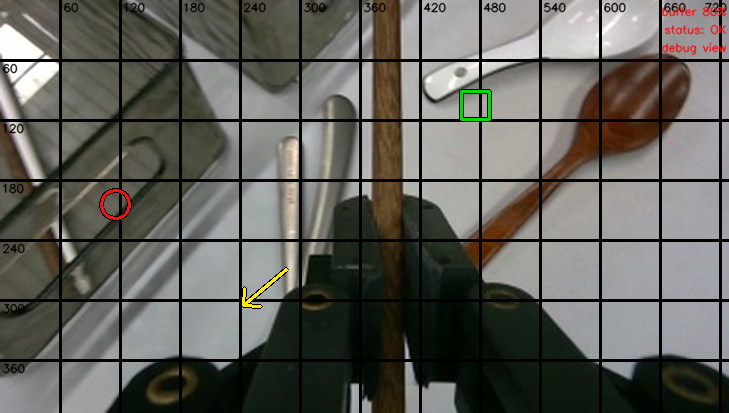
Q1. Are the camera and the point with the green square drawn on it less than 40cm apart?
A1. yes

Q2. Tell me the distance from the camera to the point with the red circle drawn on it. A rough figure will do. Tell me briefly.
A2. About 21cm from the camera.

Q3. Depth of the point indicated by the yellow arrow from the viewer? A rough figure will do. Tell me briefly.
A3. Looks like 20cm.

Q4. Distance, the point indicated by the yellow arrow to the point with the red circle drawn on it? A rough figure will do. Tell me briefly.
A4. approx 8cm

